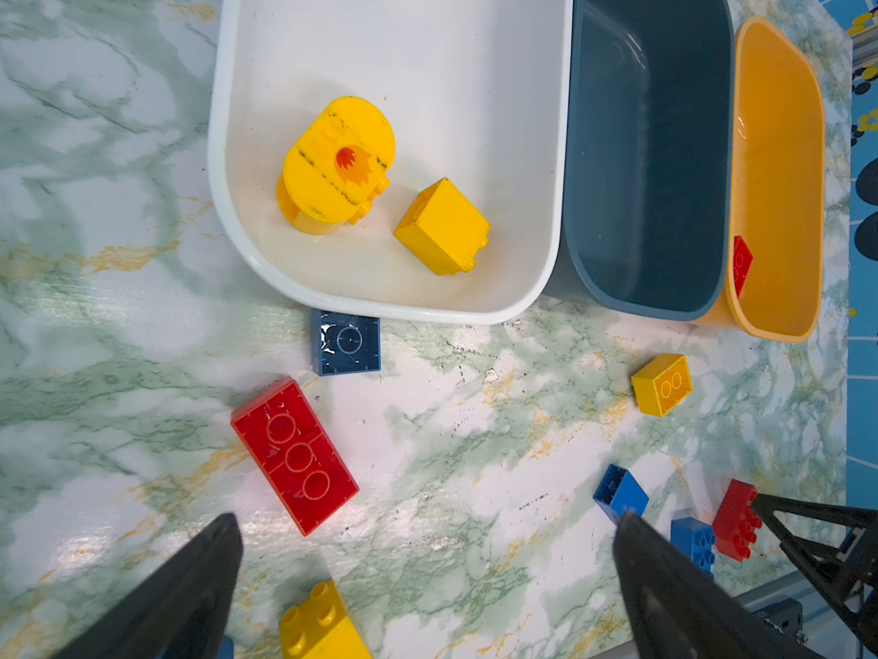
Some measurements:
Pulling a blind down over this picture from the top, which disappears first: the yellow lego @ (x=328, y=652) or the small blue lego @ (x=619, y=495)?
the small blue lego

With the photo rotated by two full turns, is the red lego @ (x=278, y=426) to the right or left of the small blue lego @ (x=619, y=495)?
left

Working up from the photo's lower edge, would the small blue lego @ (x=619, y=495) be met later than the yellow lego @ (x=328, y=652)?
yes

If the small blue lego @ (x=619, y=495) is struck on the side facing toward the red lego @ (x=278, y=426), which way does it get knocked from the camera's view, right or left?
right

